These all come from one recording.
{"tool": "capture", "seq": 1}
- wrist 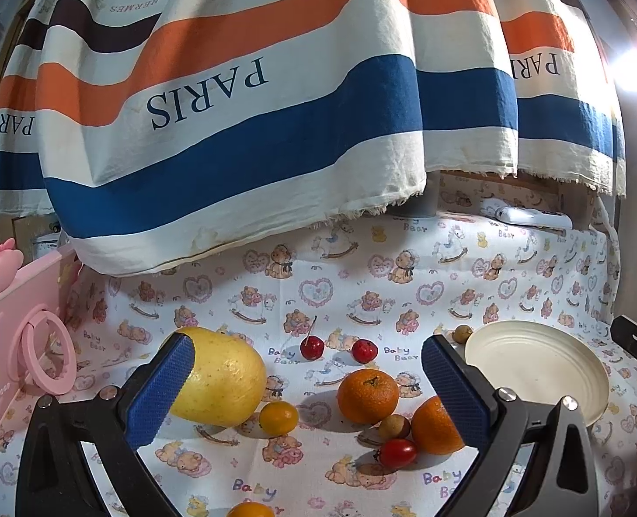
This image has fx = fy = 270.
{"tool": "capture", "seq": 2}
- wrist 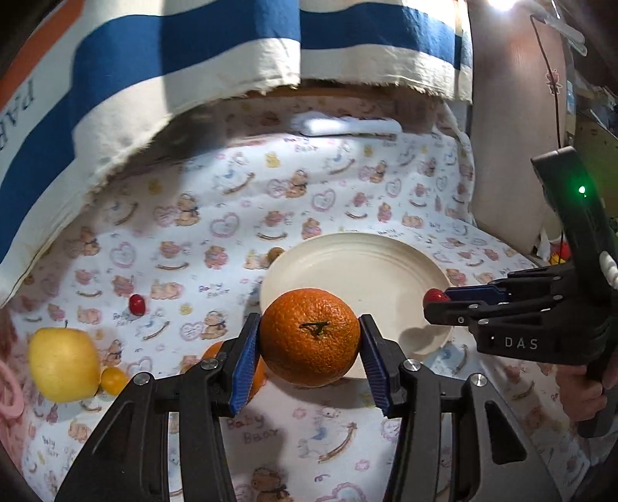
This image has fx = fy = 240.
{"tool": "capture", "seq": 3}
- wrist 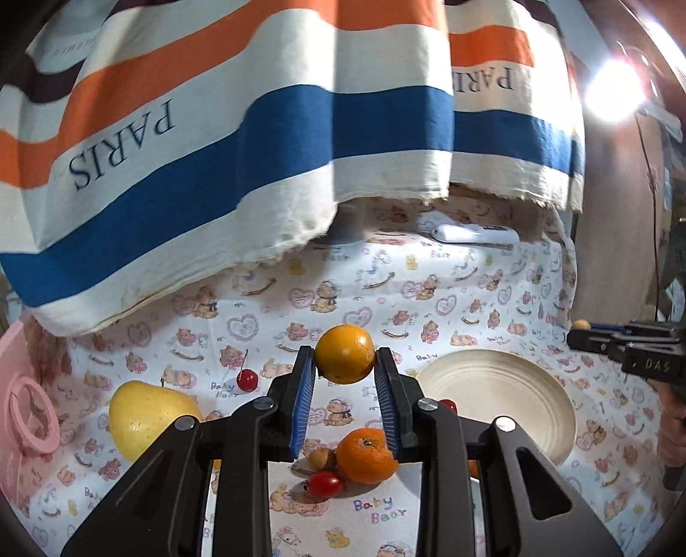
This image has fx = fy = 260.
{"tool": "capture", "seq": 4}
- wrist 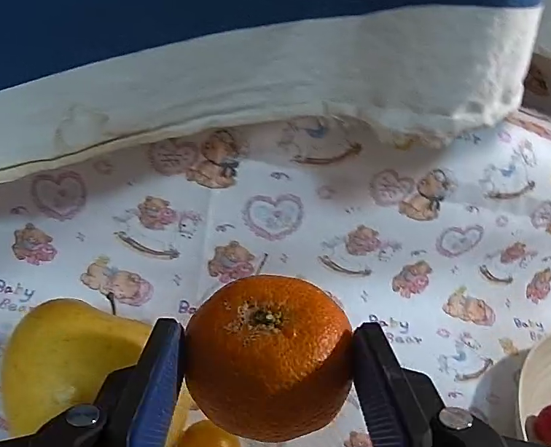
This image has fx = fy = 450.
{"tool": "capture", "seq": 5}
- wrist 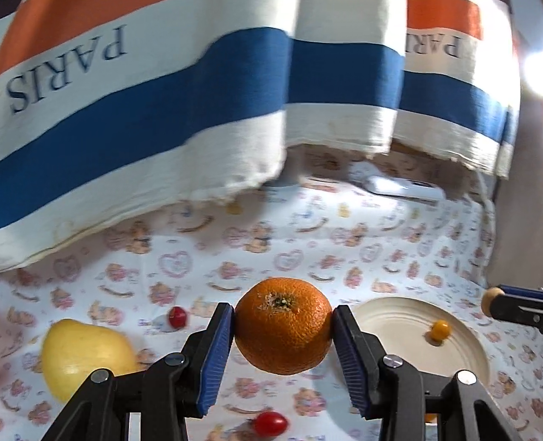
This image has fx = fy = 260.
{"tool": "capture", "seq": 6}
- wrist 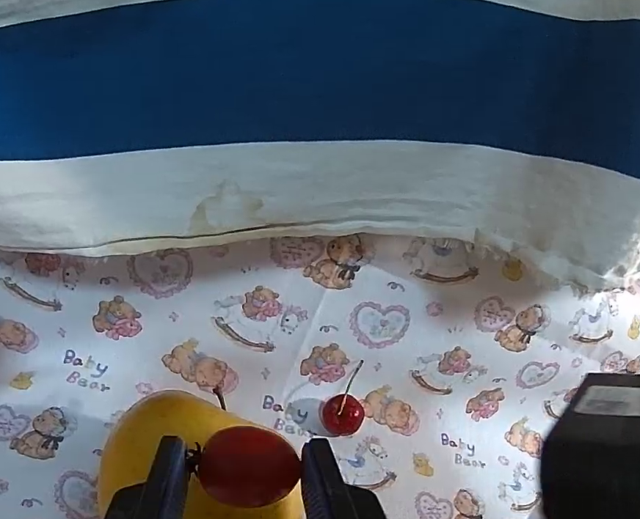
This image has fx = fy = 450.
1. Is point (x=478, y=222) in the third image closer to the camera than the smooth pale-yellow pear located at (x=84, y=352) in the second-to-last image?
no
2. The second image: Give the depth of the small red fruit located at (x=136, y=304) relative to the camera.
8.6 inches
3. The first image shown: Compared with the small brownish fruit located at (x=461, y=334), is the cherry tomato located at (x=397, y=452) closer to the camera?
yes
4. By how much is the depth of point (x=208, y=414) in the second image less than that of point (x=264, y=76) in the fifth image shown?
4.0 inches
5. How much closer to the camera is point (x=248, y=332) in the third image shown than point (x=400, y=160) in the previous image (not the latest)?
7.3 inches
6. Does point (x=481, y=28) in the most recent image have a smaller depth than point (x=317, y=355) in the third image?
no
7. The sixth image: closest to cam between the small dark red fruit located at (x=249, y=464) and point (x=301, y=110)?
the small dark red fruit located at (x=249, y=464)
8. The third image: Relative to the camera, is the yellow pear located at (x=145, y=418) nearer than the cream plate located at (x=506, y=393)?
yes
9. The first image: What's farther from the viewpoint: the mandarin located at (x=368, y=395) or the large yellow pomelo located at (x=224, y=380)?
the mandarin
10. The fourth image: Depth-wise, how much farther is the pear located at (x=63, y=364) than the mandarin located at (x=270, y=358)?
1.5 inches
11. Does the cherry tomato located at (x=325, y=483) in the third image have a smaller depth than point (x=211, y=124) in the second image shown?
yes
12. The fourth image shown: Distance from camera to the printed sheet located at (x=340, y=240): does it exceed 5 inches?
yes
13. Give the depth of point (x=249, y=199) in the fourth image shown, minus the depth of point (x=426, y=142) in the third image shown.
2.7 inches
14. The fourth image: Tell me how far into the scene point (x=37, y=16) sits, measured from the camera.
6.2 inches
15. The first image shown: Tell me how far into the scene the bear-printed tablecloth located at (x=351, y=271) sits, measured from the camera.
11.1 inches
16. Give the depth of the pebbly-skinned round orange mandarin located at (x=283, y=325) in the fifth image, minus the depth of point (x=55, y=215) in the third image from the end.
-5.9 inches
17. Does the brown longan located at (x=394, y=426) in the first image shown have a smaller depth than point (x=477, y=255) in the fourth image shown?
yes
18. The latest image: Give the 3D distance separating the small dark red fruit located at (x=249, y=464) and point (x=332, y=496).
1.1 inches
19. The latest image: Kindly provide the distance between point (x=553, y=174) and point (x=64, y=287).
10.0 inches
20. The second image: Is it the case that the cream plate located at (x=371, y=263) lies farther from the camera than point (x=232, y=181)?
yes
